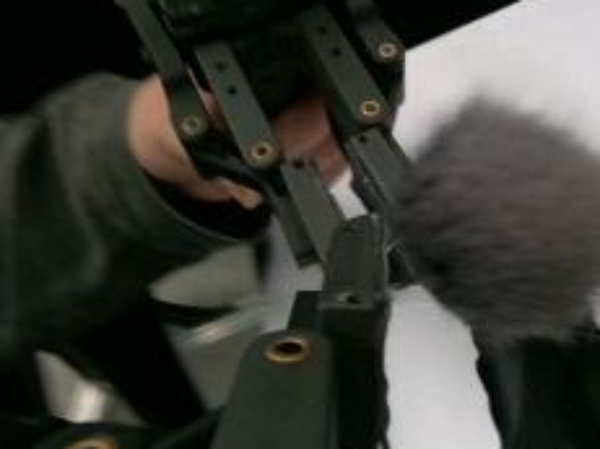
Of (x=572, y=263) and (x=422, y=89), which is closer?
(x=572, y=263)

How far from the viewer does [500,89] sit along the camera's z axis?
0.380 m

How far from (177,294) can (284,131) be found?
57.18 inches

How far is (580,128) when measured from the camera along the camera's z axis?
0.312 meters

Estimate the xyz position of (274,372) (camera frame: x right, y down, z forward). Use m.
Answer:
(-0.003, 0.017, 0.066)

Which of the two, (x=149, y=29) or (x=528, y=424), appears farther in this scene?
(x=149, y=29)

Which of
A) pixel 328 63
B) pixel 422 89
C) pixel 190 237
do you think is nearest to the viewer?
pixel 328 63

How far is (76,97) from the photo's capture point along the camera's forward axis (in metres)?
0.296

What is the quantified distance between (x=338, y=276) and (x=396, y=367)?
7.33 inches

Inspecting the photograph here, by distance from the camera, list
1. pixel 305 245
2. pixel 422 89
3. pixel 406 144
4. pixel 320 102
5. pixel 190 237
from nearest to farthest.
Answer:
1. pixel 305 245
2. pixel 320 102
3. pixel 190 237
4. pixel 406 144
5. pixel 422 89

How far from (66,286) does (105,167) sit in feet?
0.334

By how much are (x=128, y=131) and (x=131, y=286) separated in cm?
10.9

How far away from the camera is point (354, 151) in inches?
6.10

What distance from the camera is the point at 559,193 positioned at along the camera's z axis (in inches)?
2.63

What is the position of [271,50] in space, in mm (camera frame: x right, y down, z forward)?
(-9, -56, 184)

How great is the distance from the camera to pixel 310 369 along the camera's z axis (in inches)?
2.60

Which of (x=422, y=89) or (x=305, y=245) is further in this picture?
(x=422, y=89)

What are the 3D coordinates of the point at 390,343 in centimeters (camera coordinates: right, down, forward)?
(4.4, 5.7, 26.8)

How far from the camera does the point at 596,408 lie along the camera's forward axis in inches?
2.34

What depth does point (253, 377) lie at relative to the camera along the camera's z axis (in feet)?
0.214

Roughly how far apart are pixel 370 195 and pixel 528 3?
1.265 ft

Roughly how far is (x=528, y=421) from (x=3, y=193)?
1.001 ft

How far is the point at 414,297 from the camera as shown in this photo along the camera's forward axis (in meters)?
0.281
